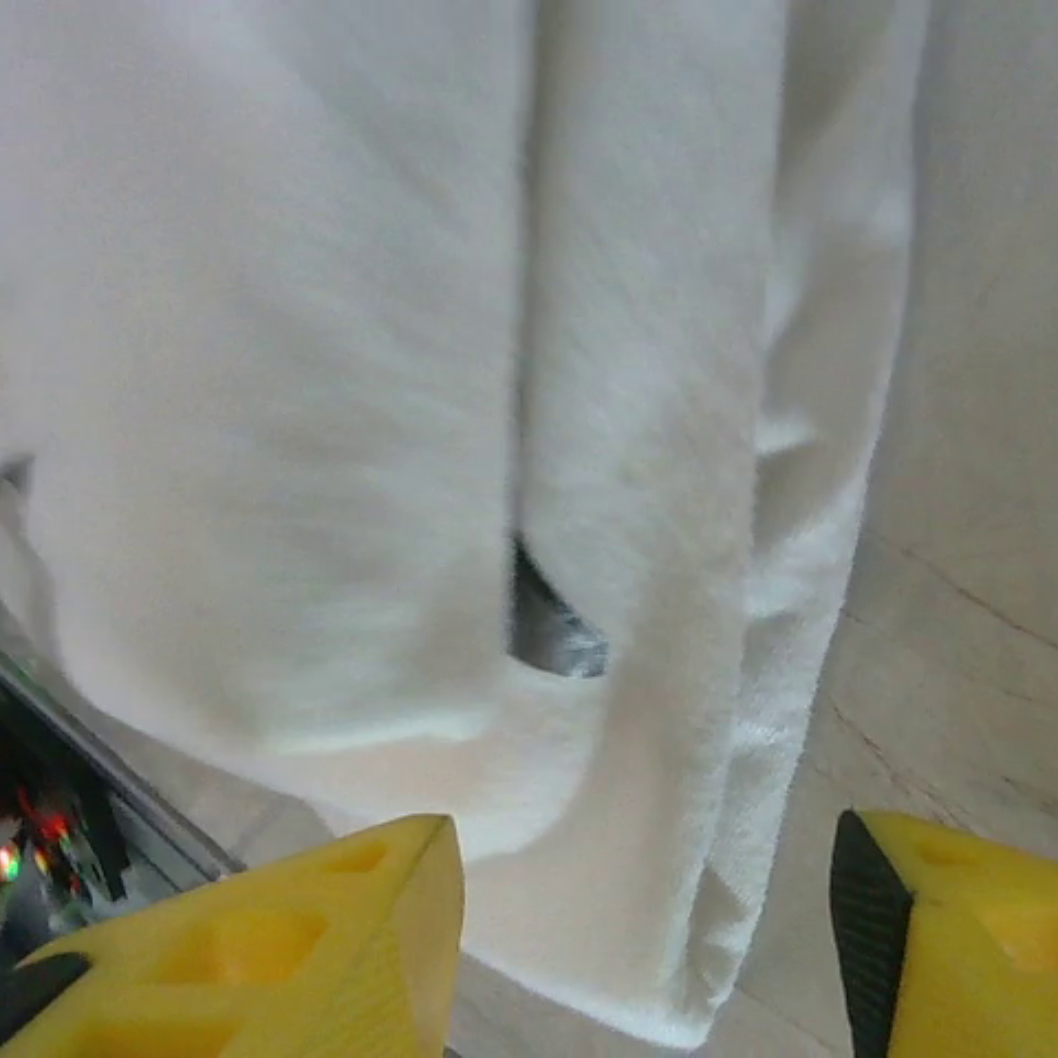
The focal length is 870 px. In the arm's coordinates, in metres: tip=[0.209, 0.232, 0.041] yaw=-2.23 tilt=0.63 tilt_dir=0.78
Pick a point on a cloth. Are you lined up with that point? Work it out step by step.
Cloth: at (358, 296)
Going straight down, the gripper lands at: (763, 741)
Offset right in the picture: about -0.059 m
Offset up in the picture: about 0.054 m
Picture right, in the arm's axes = (cos(yaw), sin(yaw)) = (cos(-2.23), sin(-2.23)) = (-0.612, -0.790)
Picture up, in the arm's axes = (-sin(yaw), cos(yaw)) = (0.790, -0.612)
Move = offset right * picture right + offset up * picture up = -0.059 * (-0.612, -0.790) + 0.054 * (0.790, -0.612) = (0.079, 0.014) m
New position = tip + move = (0.209, 0.232) + (0.079, 0.014) = (0.288, 0.246) m
Distance to move = sqrt(0.079^2 + 0.014^2) = 0.080 m
Lined up (within 0.02 m)? 0.080 >= 0.02, so no
